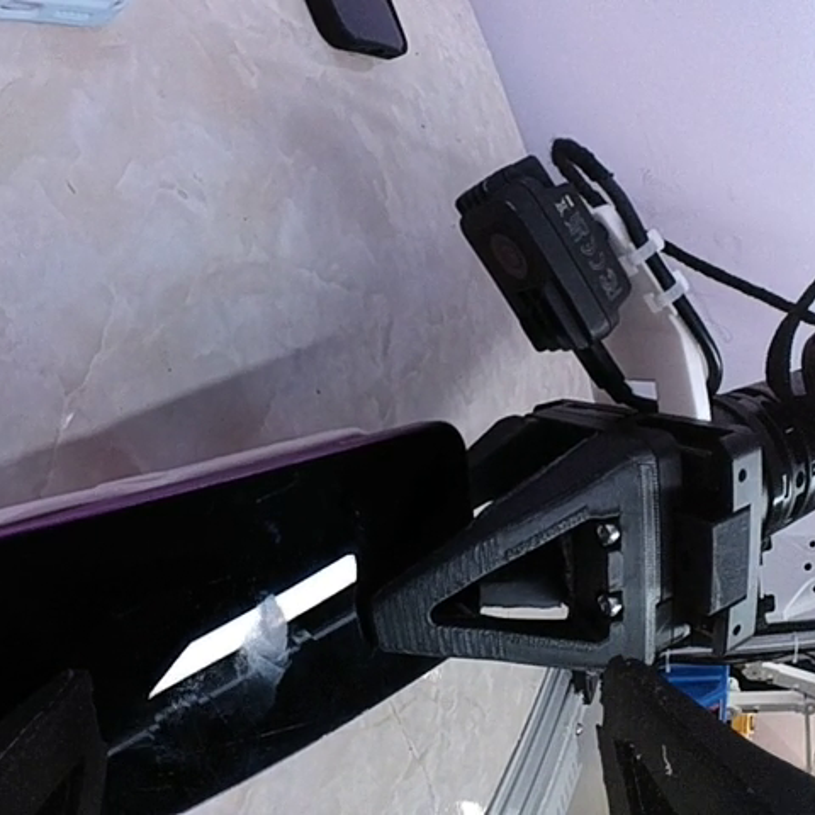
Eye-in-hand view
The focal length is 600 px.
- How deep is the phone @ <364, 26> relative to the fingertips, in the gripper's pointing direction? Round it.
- 0.24 metres
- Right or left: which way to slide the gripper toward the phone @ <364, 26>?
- right
